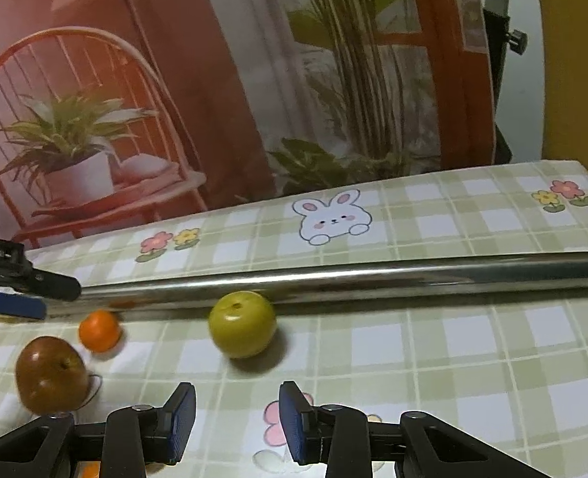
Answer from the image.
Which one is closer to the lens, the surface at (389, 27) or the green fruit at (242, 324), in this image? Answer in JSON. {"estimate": "green fruit at (242, 324)"}
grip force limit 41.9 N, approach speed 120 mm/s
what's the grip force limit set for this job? 41.9 N
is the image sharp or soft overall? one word soft
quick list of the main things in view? fruits, metal bar, checked cloth, potted plant, chair, black gripper
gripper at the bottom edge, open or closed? open, fingers apart
